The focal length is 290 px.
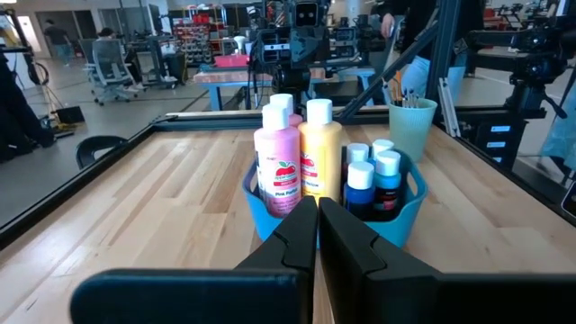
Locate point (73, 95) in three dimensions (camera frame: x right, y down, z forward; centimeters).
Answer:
(-306.1, -96.8, 407.6)

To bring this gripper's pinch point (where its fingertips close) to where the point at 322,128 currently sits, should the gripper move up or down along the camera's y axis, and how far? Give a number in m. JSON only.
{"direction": "up", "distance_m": 0.058}

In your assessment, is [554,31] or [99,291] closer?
[99,291]

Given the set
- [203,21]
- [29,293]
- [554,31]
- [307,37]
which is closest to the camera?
[29,293]

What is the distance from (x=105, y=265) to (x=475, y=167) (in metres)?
0.511

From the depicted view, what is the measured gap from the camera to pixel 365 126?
63.9cm

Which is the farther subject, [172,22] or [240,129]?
[172,22]

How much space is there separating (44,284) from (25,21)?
481.1 centimetres

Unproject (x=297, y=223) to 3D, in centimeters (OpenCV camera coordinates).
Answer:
(0.2, 1.6, 8.1)

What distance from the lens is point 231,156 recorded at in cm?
54.2

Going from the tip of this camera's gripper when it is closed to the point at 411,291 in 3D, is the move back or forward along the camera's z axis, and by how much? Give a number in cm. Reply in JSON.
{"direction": "back", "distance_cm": 6.8}

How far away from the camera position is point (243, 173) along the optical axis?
1.584 feet

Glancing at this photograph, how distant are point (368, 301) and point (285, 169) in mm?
260

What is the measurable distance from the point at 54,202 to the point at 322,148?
0.415 meters

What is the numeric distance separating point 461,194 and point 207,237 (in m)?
0.331

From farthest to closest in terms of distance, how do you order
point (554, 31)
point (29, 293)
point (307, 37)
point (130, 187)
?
point (554, 31), point (307, 37), point (130, 187), point (29, 293)

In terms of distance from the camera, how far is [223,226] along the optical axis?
36.5cm

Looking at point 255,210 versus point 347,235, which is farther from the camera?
point 255,210

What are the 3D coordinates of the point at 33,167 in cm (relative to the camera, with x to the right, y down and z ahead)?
(-230.4, 3.2, 259.3)

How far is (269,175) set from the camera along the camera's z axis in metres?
0.314

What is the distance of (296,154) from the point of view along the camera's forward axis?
0.321 m

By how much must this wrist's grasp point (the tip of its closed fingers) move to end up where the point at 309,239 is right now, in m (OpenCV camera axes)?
(-0.005, -0.001, -0.038)

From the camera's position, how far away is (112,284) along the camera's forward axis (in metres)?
0.034

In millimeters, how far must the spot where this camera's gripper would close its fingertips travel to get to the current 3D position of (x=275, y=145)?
193

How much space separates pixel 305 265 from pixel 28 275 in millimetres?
396

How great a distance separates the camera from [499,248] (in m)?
0.298

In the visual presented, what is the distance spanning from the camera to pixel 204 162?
52.8cm
